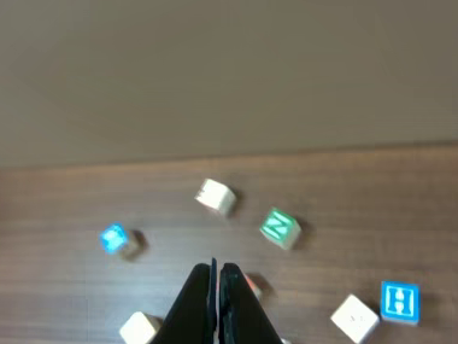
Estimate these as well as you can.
How wide should I open the fingers to get around the green-lettered cube at x=281, y=228?
~38 millimetres
The green-lettered cube at x=281, y=228 is how far from the camera?
~419 millimetres
